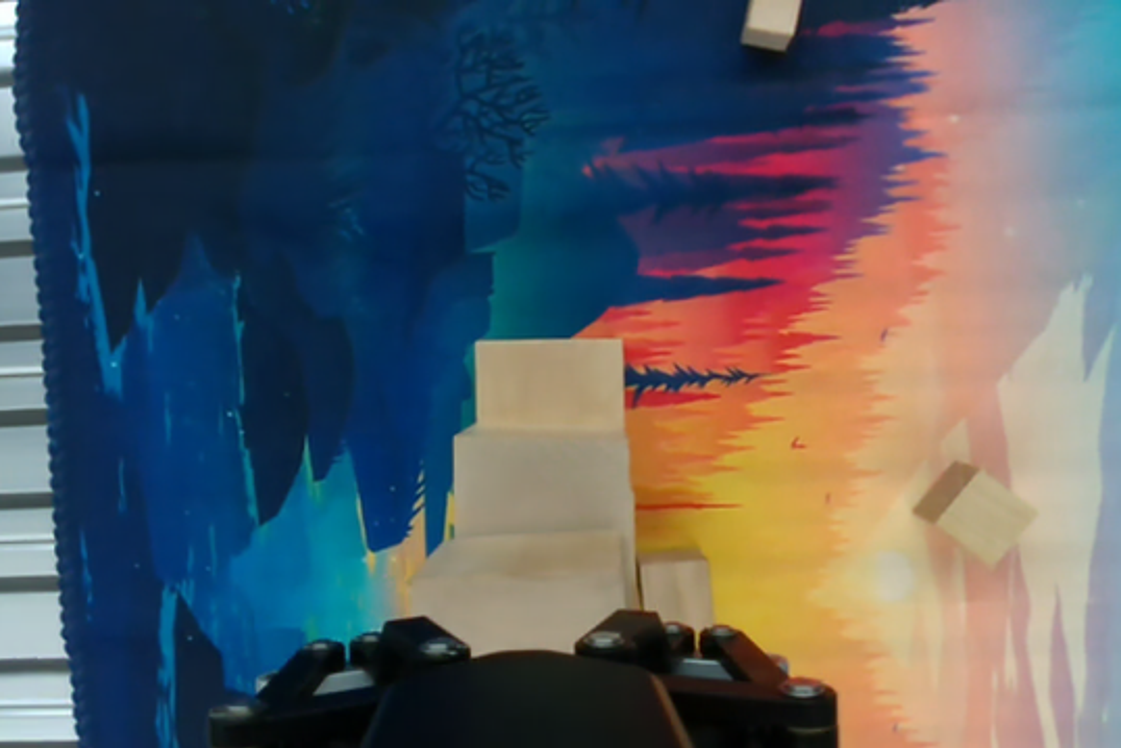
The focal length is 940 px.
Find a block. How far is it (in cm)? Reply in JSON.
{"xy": [546, 382], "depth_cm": 37.4}
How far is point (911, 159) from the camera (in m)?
0.42
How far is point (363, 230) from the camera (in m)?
0.44
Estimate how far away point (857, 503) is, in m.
0.42
